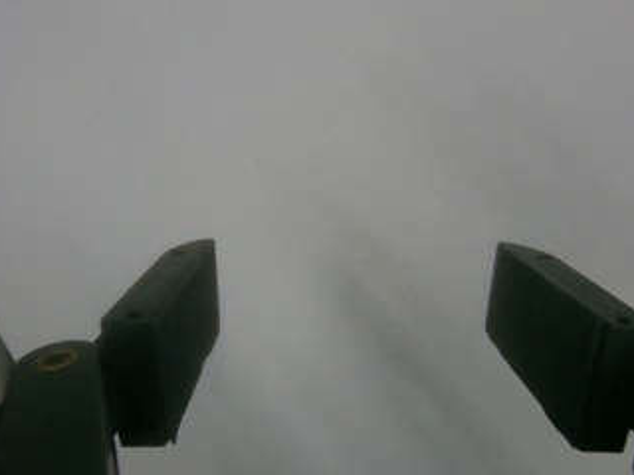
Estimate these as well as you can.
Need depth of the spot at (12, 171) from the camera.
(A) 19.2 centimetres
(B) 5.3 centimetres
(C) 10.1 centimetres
(A) 19.2 centimetres
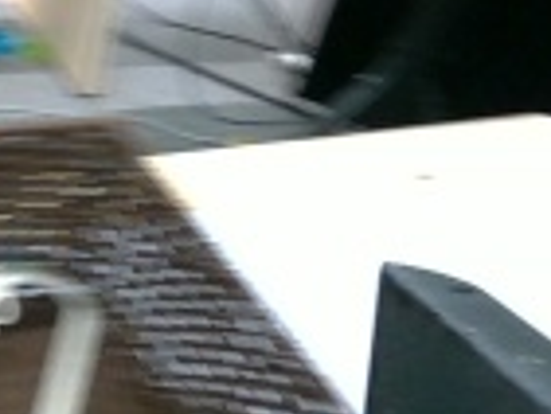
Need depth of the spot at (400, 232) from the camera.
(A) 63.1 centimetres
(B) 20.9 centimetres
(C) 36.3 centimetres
(A) 63.1 centimetres
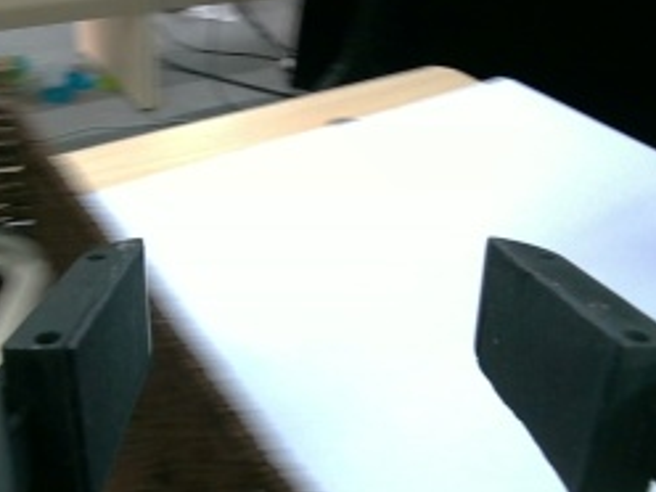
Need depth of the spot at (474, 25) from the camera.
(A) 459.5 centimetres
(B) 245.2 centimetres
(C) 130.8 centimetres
(C) 130.8 centimetres
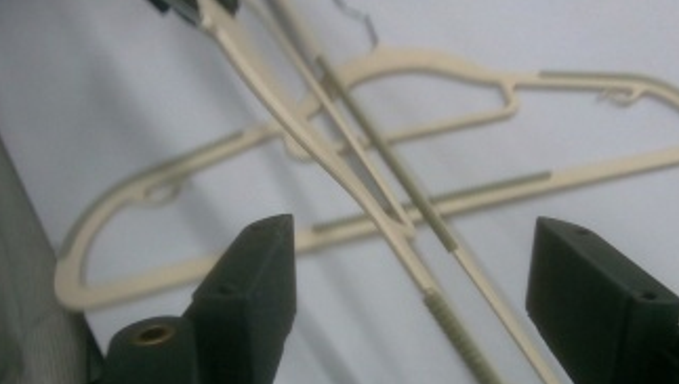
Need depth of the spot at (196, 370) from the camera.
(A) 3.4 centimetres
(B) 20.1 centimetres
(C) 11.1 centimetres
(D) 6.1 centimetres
(D) 6.1 centimetres
